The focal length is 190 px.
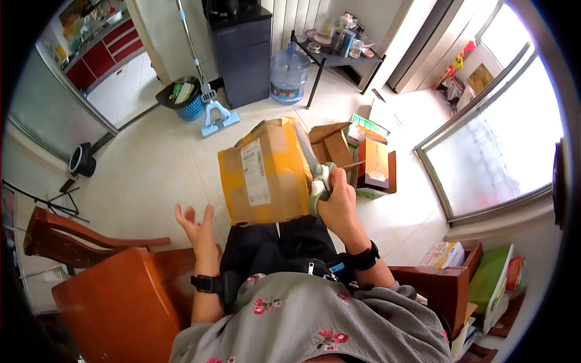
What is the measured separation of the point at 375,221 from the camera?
1.12 meters

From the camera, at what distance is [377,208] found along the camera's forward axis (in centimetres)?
114.7

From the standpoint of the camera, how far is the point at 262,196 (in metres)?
0.36

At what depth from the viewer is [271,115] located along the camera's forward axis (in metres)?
1.31

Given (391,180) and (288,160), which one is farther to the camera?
(391,180)

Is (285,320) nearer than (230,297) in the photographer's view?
Yes

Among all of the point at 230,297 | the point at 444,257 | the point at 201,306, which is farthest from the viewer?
the point at 444,257

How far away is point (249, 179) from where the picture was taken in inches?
15.36

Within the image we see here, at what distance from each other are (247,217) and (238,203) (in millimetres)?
39

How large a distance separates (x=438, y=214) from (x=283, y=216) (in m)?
1.57

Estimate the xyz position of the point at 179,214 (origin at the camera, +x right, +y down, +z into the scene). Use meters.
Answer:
(-0.229, 0.069, 0.357)

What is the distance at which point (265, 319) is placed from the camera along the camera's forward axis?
0.22m

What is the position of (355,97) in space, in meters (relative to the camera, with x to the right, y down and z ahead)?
(0.612, -0.735, 1.385)

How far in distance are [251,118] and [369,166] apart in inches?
33.93

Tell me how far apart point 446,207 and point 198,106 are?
215.8 centimetres

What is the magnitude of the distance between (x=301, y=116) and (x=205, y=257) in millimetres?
1198

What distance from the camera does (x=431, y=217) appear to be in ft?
3.78

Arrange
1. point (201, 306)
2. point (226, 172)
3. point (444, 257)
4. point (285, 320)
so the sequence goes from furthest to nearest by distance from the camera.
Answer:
point (444, 257) → point (226, 172) → point (201, 306) → point (285, 320)

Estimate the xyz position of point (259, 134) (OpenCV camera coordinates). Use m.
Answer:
(-0.047, -0.094, 0.349)

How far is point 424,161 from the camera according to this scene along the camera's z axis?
1.25 m

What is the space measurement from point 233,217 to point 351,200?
0.908ft

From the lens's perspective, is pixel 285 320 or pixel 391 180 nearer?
pixel 285 320

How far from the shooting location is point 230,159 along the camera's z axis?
429 millimetres
